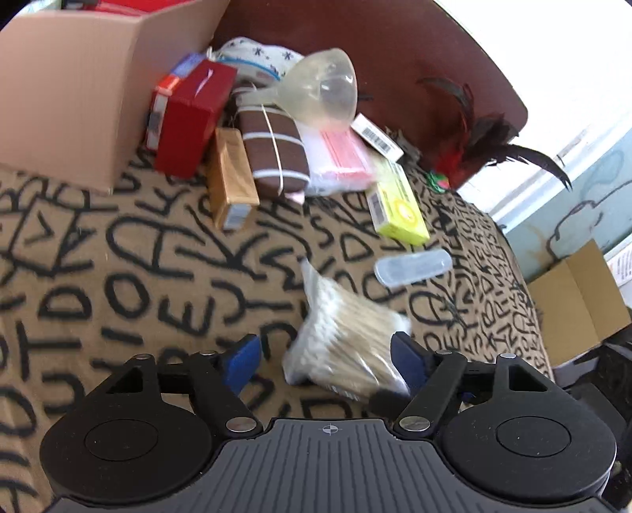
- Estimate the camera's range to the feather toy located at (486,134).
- 37.3 centimetres
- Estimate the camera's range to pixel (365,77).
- 35.3 centimetres
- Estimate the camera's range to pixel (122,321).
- 12.9 centimetres
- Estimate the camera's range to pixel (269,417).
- 14.9 centimetres
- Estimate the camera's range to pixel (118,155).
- 14.3 centimetres
